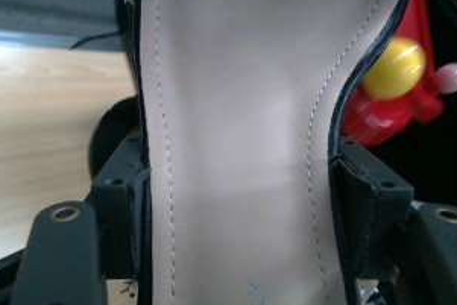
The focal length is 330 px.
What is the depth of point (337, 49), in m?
0.096
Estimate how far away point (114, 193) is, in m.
0.076
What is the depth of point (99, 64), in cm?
51.6
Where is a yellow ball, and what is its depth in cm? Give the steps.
Position in the image: (395, 75)
Edges: (377, 97), (417, 44)
Span in the image = sqrt((417 - 377)^2 + (97 - 44)^2) = 66 px
Physical span ≈ 3.3 cm
Depth = focal length * physical span / span in the image = 330 * 3.3 / 66 = 16.5 cm
